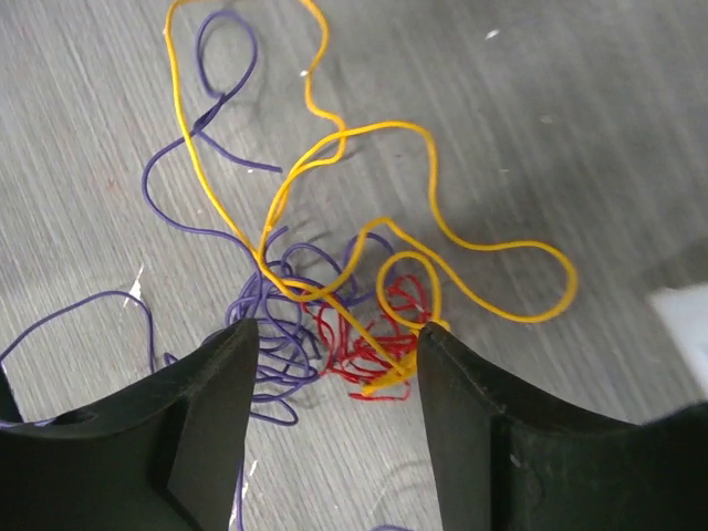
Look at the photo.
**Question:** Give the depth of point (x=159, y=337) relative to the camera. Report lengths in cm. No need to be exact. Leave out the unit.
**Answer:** 22

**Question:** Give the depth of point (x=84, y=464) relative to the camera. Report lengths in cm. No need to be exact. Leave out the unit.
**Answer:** 5

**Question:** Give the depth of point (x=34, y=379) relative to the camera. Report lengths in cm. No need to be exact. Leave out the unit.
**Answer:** 25

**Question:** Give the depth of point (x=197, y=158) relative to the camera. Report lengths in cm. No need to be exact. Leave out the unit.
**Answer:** 21

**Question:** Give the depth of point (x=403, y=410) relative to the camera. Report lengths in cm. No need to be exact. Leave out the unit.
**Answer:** 19

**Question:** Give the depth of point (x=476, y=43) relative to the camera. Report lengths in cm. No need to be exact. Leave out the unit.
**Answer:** 18

